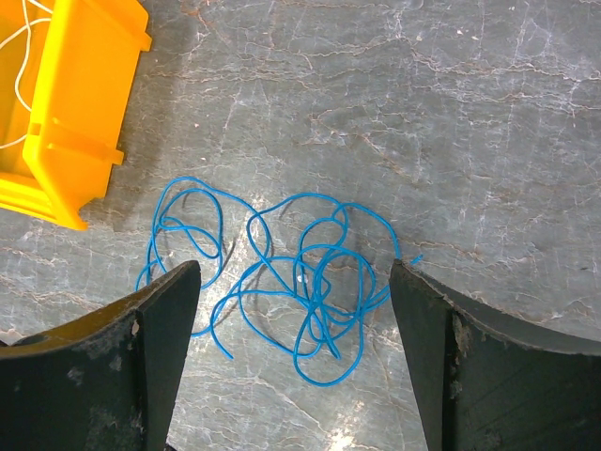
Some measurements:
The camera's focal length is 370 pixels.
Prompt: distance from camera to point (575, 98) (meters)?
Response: approx. 0.225 m

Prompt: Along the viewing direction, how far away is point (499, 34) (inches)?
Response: approx. 9.2 in

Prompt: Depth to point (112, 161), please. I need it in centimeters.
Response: approx. 26.7 cm

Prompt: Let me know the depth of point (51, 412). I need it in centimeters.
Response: approx. 6.1 cm

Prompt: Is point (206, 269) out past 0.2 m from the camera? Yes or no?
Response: yes

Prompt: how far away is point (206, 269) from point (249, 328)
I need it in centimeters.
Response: approx. 5.2 cm

